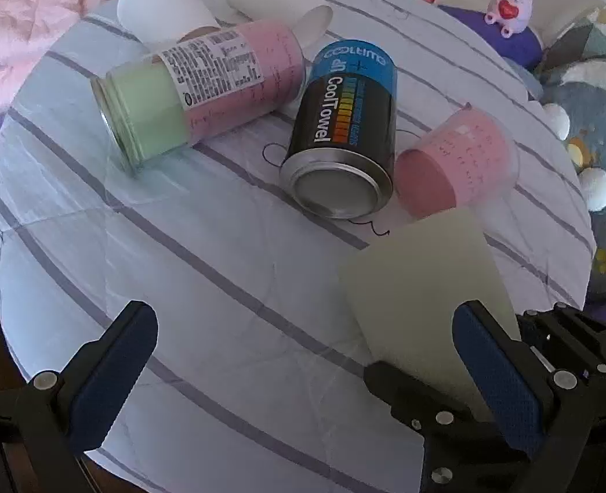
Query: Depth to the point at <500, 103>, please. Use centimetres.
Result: ~30.8 centimetres.
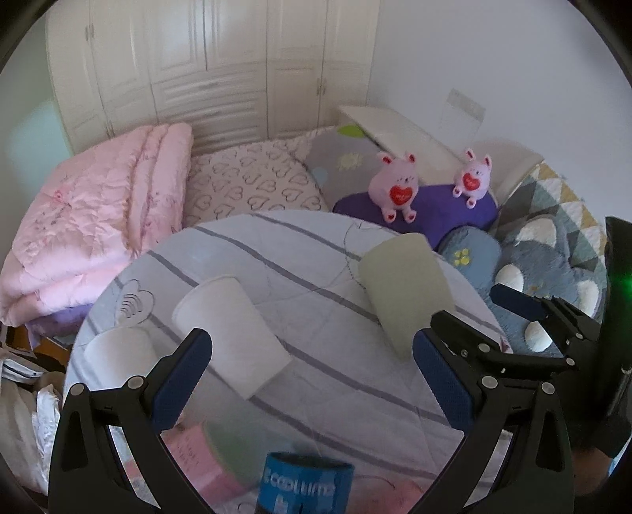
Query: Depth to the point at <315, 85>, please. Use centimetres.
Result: ~142.1 centimetres.
